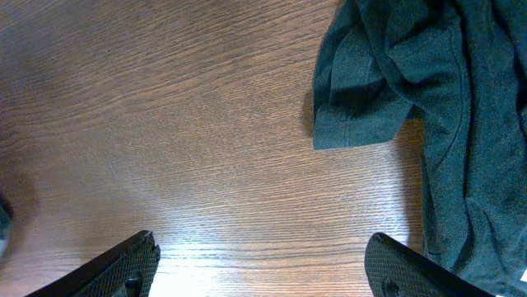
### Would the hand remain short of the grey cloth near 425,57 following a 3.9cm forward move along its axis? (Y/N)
Y

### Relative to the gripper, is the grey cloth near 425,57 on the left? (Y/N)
N

